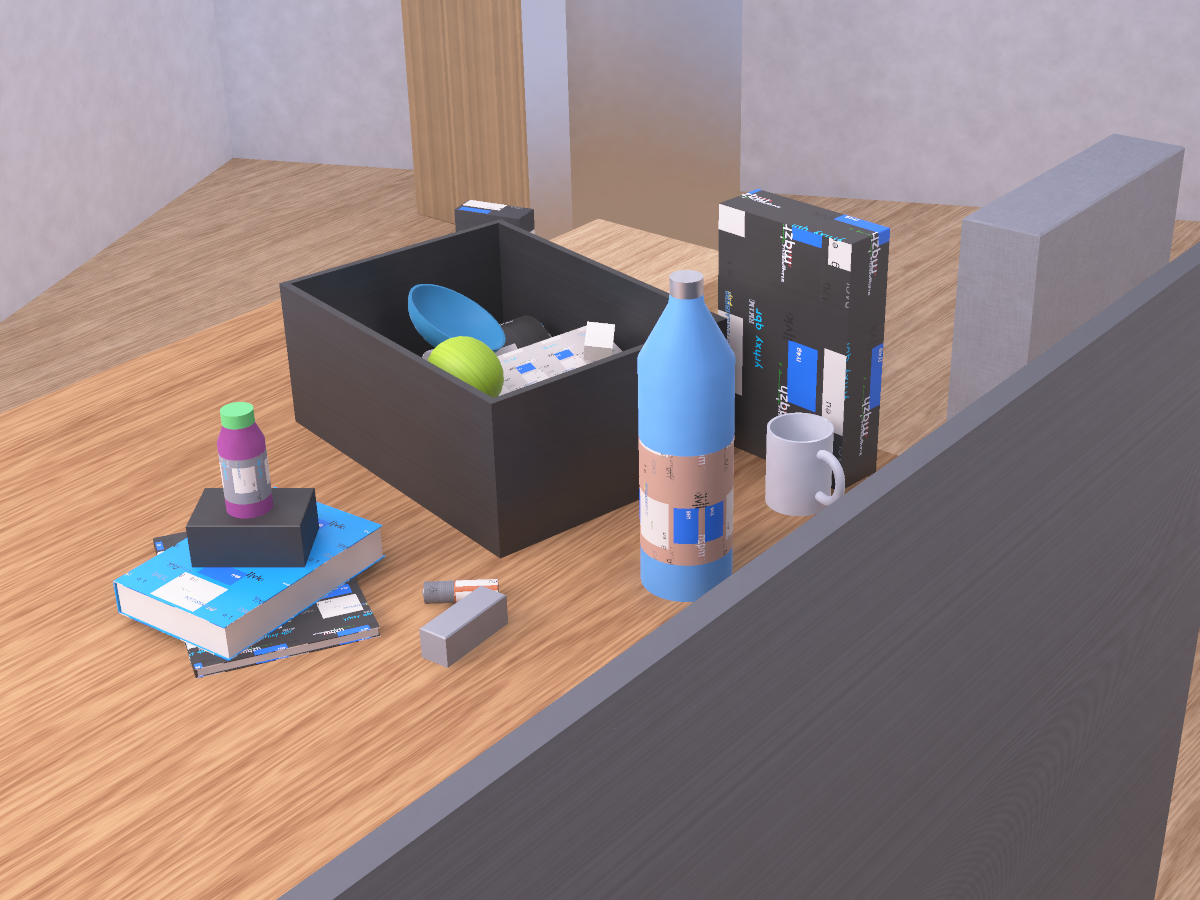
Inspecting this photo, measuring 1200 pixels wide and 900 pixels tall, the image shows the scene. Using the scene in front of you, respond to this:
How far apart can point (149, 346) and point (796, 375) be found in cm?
295.2

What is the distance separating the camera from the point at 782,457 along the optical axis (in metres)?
1.734

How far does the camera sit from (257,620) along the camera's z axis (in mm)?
1555

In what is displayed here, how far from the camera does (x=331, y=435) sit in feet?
6.278

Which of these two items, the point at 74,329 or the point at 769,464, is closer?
the point at 769,464

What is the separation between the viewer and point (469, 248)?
2037 mm

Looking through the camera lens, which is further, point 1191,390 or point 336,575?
point 336,575

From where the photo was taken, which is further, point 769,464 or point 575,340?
point 575,340

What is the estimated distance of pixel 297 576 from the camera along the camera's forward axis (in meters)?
1.591

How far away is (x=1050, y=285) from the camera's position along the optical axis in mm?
3202

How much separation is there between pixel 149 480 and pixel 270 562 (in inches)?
12.66

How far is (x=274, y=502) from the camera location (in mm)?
1622

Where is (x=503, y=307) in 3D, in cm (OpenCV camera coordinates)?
(-11.8, -17.4, 210.0)

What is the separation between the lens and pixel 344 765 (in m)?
1.416

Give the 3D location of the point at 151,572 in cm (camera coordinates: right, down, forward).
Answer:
(-41.7, 11.4, 160.3)

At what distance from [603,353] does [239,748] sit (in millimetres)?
629

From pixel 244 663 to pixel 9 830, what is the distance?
10.32 inches

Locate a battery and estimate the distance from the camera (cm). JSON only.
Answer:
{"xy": [454, 589], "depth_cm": 161.7}

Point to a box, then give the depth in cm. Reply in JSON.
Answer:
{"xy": [255, 535], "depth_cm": 158.9}
